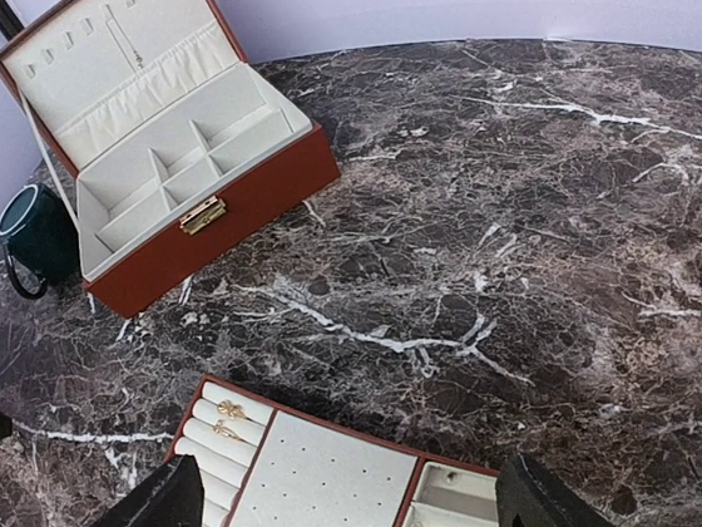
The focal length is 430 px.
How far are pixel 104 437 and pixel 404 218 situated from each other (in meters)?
0.298

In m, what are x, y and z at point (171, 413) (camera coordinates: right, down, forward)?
(-0.133, 0.111, 0.286)

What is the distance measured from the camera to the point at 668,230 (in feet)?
0.851

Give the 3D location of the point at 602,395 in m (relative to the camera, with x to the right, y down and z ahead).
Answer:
(0.150, 0.079, 0.218)

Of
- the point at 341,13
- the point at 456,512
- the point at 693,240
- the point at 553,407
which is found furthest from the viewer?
the point at 341,13

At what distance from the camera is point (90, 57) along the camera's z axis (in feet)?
1.173

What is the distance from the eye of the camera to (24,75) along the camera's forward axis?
330 mm

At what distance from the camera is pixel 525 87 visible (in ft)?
1.241

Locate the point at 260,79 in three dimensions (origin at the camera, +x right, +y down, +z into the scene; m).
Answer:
(-0.089, -0.179, 0.388)

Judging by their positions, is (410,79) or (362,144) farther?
(410,79)

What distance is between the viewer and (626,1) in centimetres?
36.8

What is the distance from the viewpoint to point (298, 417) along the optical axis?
239mm

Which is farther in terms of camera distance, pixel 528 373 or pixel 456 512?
pixel 528 373

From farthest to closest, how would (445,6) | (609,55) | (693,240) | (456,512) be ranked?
(445,6) > (609,55) > (693,240) > (456,512)

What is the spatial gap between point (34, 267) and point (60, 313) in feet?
0.198

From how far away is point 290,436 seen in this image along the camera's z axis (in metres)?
0.234

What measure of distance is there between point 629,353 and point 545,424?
72 millimetres

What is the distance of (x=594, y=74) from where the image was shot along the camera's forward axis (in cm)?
36.7

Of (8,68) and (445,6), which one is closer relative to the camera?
(8,68)

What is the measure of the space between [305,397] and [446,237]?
0.492 ft

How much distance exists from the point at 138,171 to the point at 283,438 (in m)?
0.343

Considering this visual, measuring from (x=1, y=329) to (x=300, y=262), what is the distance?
0.396 meters

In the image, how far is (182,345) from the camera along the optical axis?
316mm
